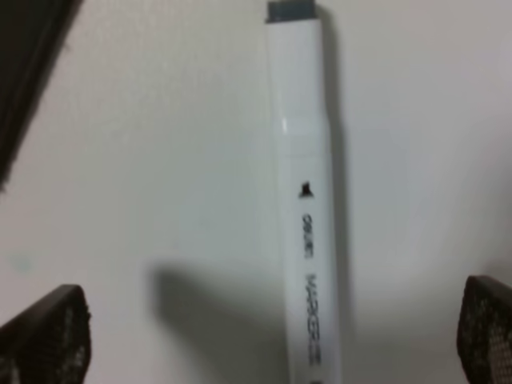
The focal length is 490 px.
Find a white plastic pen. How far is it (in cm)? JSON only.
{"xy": [294, 27], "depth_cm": 11.3}
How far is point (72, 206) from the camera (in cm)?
14.4
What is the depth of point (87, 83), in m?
0.133
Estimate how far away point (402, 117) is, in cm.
13.5
